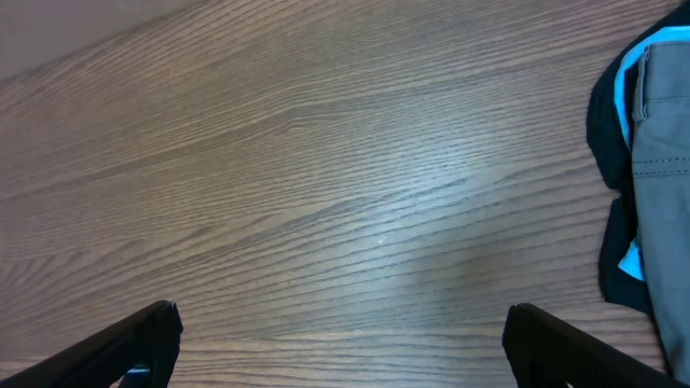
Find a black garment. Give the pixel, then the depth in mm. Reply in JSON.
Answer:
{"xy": [607, 107], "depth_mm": 267}

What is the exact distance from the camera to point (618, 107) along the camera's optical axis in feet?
0.854

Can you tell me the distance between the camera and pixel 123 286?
40.2cm

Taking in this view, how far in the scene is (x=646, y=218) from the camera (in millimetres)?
238

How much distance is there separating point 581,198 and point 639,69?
9.8 cm

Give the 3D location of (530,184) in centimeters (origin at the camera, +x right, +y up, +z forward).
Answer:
(15.6, 0.6, 28.8)

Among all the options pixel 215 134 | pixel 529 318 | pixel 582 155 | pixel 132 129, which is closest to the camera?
pixel 529 318

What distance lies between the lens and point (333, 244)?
0.333 m

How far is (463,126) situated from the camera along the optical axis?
0.306 metres

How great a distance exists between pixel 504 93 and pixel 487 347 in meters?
0.215

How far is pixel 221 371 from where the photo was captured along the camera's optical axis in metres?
0.358

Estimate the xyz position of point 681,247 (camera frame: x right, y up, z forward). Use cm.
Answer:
(22.5, -3.6, 23.0)

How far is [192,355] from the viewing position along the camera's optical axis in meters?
0.369

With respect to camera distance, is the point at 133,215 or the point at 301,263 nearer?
the point at 301,263

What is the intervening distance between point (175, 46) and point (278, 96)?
0.153 meters

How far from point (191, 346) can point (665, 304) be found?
16.25 inches

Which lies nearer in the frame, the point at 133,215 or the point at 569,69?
the point at 569,69

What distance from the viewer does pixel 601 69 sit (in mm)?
279
